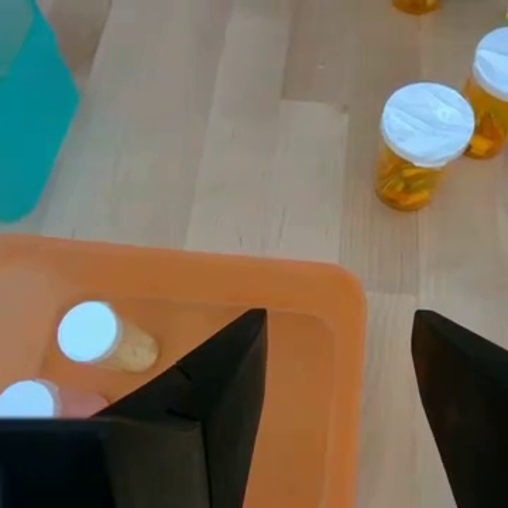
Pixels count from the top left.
[request] Find the true width of the round white cap at pixel 426,115. Report lengths in millimetres.
[reply] 45mm
[request] Could you estimate how far the round white cap at pixel 426,115 is from the camera in millimetres?
[reply] 230mm
